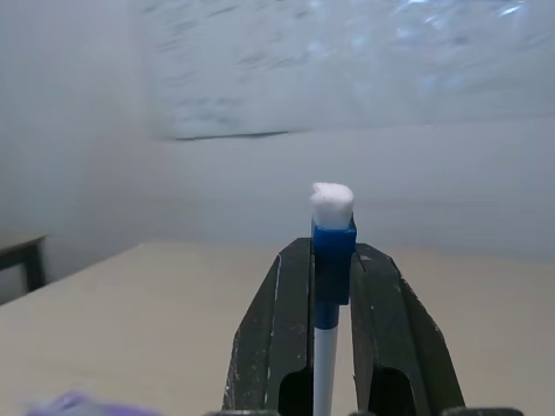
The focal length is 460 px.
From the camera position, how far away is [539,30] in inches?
44.10

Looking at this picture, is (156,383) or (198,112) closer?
(156,383)

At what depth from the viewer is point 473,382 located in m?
0.524

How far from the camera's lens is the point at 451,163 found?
126.8 centimetres

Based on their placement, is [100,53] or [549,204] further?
[100,53]

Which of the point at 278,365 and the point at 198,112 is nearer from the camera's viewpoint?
the point at 278,365

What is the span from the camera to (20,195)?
1.980m

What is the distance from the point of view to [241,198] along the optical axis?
1547 mm

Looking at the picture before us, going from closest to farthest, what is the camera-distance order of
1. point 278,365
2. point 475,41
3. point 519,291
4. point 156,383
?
point 278,365
point 156,383
point 519,291
point 475,41

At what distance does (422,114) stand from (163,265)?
0.802 metres

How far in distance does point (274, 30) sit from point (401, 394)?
1.411m

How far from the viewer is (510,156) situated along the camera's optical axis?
3.967 ft

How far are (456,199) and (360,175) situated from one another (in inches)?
11.04

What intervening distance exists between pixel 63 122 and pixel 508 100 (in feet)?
5.107

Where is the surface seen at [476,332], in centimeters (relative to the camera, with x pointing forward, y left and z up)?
(64.5, -28.5, -17.9)

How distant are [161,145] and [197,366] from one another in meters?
1.144

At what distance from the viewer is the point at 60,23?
5.554ft

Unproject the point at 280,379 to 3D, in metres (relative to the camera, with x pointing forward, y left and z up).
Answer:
(0.078, -0.001, -0.029)

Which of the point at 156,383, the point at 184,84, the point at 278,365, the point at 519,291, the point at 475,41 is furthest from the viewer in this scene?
the point at 184,84

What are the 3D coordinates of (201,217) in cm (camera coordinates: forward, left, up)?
(162.6, 26.8, -3.4)

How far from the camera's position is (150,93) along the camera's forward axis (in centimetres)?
159.6

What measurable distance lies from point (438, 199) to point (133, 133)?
1.074m

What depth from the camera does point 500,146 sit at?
1.212 metres
